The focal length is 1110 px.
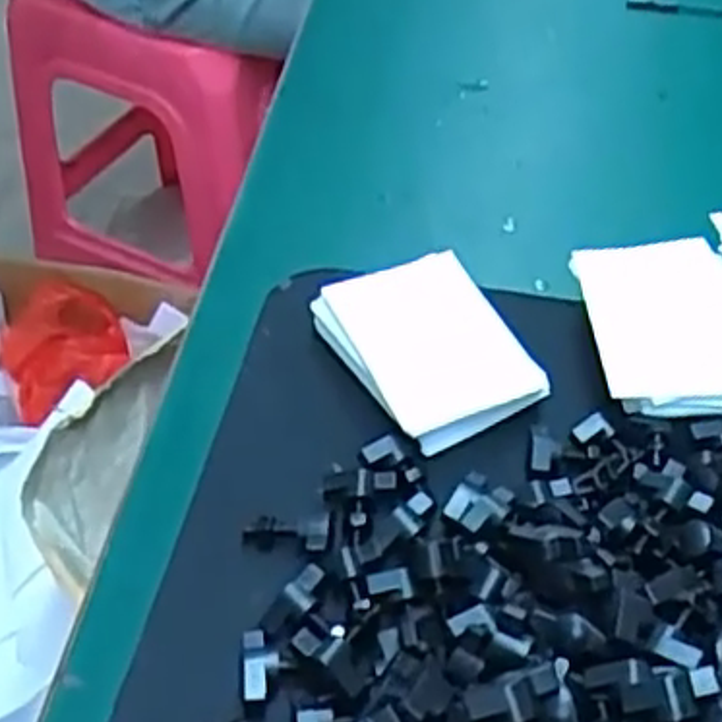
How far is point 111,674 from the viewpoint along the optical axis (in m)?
0.366

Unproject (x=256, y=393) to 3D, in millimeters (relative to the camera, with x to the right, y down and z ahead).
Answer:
(-44, 14, 477)

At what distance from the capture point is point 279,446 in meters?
0.469

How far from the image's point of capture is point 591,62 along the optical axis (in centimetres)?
60.1

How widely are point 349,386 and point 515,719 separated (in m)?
0.195

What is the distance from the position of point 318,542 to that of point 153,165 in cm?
120.4

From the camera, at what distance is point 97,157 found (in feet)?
4.753

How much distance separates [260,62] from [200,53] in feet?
0.189

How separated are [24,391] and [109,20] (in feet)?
1.201

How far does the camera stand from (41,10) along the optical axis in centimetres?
113.7

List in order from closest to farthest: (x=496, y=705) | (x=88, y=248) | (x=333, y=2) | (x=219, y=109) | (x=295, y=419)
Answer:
(x=496, y=705) → (x=295, y=419) → (x=333, y=2) → (x=219, y=109) → (x=88, y=248)

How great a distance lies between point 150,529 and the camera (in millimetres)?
399

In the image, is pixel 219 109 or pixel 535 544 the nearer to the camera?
pixel 535 544

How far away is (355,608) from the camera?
14.47 inches

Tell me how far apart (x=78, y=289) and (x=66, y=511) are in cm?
30.9

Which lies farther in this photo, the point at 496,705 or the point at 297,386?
the point at 297,386

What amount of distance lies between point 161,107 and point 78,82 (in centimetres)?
10.9

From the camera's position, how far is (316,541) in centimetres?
38.2

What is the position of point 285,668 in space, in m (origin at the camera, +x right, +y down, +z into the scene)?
(-0.024, 0.098, 0.357)

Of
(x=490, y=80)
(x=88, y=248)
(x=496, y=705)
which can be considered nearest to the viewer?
(x=496, y=705)

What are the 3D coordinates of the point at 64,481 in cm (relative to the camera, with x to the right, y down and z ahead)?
(-19.2, 7.8, 73.7)

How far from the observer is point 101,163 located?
1449 mm

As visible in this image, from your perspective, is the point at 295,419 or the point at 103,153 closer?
the point at 295,419
